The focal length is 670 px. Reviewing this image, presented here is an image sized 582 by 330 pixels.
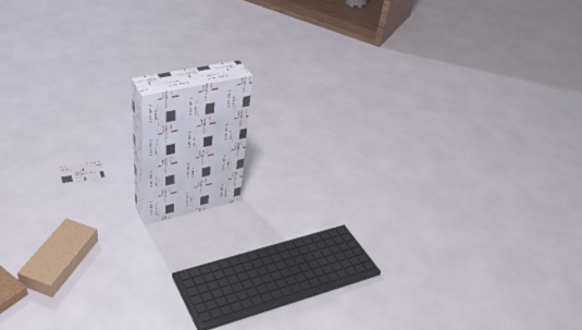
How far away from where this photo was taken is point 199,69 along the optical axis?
116.3cm

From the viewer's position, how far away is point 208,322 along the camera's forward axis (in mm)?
1094

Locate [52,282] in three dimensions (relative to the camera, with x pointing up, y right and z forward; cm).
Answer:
(-19.6, -39.8, 109.1)

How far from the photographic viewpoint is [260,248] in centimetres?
123.9

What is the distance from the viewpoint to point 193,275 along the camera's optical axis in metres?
1.165

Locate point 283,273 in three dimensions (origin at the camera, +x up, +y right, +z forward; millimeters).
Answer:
(-194, -14, 1195)

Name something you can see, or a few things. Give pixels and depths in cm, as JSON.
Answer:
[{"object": "card", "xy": [82, 172], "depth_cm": 135.7}]

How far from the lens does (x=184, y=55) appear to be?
177.1cm

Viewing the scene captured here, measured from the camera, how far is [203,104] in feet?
3.786

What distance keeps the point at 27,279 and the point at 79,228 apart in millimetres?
137

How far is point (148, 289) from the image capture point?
3.767 ft

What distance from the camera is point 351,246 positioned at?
4.170 ft

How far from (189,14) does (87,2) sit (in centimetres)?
30.4
